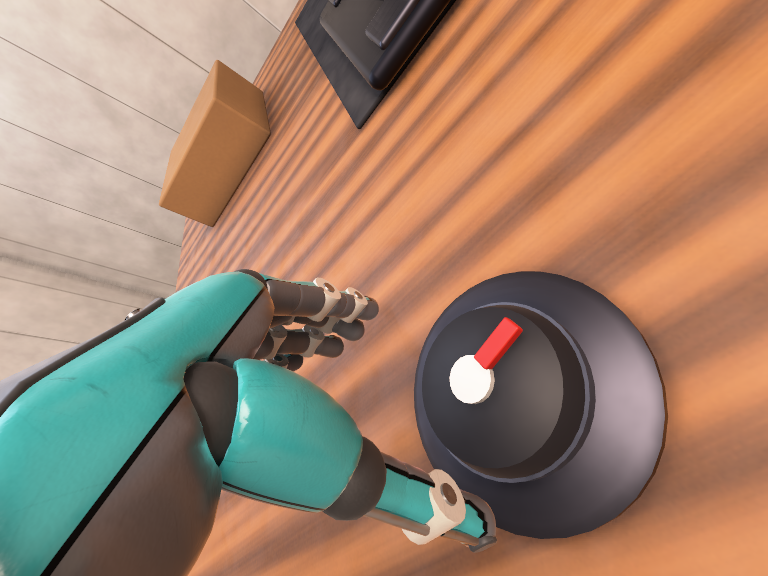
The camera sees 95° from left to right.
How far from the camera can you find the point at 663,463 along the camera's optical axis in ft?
0.416

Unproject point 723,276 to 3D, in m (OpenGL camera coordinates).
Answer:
(0.126, 0.004, -0.131)

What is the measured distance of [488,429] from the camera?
0.461 ft

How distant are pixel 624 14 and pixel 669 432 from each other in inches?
8.46

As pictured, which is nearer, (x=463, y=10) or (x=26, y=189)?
(x=463, y=10)

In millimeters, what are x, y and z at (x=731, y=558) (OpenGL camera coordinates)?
(108, -84, -109)

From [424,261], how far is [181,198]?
22.83 inches

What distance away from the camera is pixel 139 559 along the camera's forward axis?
0.038 metres

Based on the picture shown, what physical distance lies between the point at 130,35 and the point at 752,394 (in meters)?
1.847

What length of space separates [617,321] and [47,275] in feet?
8.052

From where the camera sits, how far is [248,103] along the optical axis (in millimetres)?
633

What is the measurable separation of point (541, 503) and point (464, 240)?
0.145m

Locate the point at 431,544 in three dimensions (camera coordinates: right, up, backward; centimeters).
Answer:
(2.4, -13.2, -18.0)

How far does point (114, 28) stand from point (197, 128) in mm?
1174

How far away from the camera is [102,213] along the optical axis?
5.594ft

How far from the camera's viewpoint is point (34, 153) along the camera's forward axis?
1.456 m

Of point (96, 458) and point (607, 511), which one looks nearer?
point (96, 458)

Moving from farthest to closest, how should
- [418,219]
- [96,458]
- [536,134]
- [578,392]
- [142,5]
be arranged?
[142,5] → [418,219] → [536,134] → [578,392] → [96,458]

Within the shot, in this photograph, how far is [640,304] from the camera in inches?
5.77

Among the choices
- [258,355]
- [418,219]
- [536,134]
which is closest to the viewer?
[258,355]

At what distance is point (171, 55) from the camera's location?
1.363m

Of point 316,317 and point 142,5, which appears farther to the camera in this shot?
point 142,5

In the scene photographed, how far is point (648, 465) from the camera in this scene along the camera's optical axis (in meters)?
0.124
